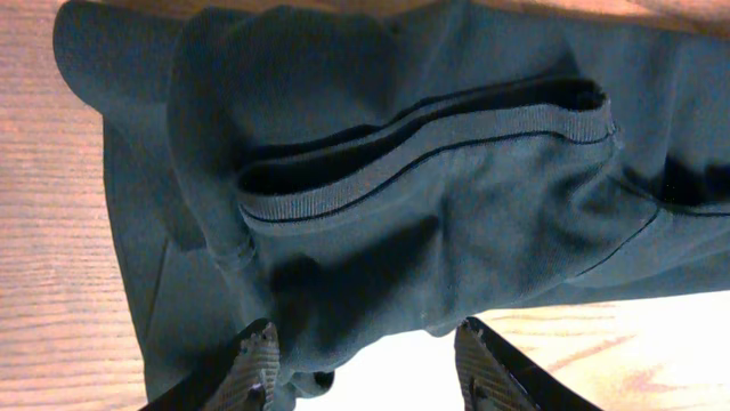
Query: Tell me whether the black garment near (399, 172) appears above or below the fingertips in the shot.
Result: above
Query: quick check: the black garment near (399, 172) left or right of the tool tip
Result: right
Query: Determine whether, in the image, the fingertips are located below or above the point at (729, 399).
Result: above
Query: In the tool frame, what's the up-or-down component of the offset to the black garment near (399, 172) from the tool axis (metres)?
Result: 0.021 metres up
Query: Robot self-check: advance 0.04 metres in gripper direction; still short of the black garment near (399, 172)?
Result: yes
